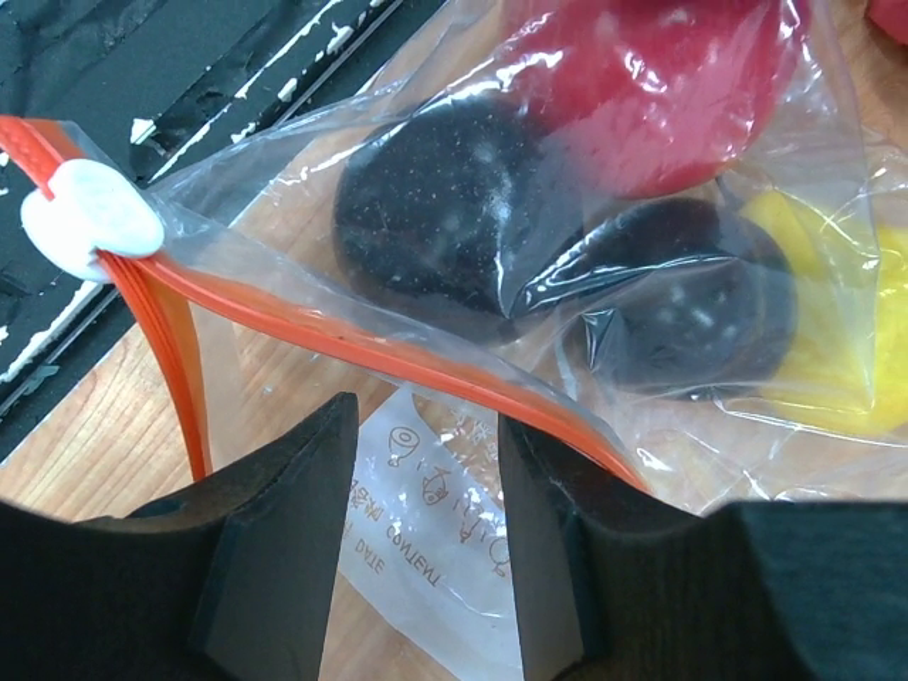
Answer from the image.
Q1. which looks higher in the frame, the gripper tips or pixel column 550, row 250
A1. pixel column 550, row 250

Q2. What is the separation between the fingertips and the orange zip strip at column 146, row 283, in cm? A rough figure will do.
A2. 8 cm

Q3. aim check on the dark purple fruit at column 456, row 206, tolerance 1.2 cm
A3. nope

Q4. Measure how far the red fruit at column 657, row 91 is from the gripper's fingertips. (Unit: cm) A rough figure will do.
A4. 12 cm

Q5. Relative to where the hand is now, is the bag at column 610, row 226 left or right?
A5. right

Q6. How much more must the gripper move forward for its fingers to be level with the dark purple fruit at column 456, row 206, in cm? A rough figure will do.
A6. 6 cm

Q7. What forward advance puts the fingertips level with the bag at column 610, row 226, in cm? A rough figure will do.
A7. 6 cm

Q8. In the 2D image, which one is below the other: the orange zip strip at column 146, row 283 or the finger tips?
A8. the finger tips

